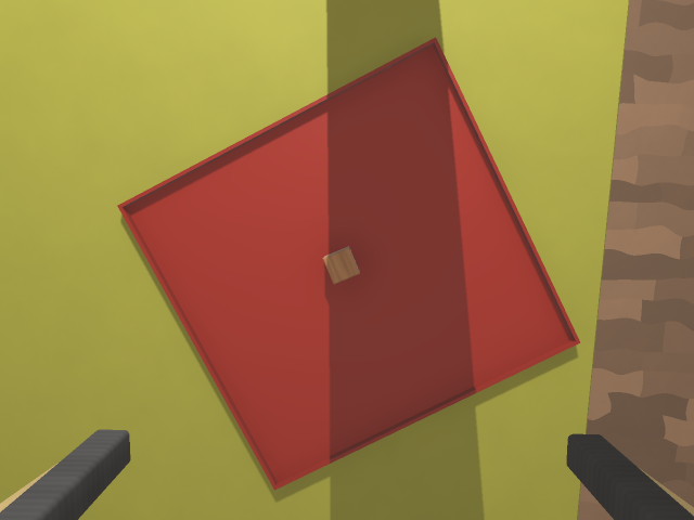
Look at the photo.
* **left/right shift for the block (centimeters):** left 0.7
* **the block along-axis offset from the jaw tips (centimeters):** 28.0
* **the tray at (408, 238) ahead of fingertips along the tool axis (centimeters):** 30.4
* **the tray lateral displacement from the fingertips (centimeters):** right 5.4
* **TCP approach distance the point at (204, 108) (centimeters):** 30.8
